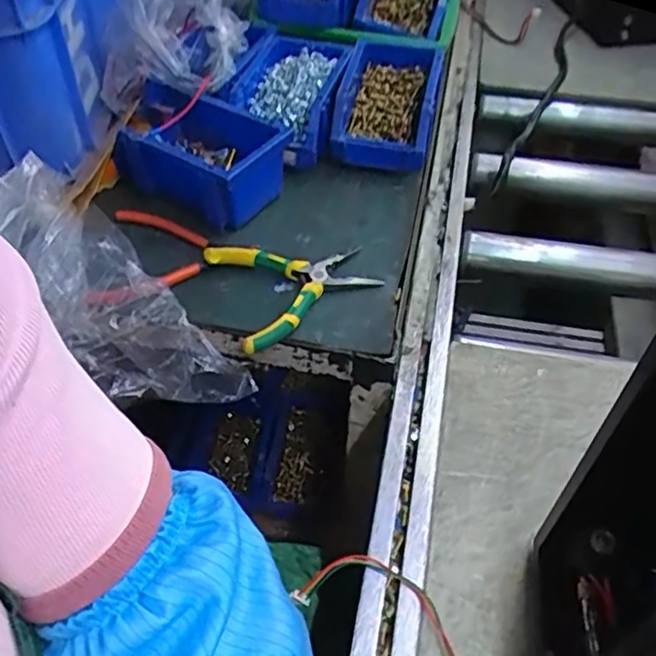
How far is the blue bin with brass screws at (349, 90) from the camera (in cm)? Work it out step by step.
Endpoints: (396, 44), (374, 168)
Physical span ≈ 14.3 cm
Span in pixels = √((396 - 374)² + (168 - 44)²) = 126 px
Focal length ≈ 630 px
Depth = focal length · physical span / span in pixels = 630 · 14.3 / 126 = 71.5 cm
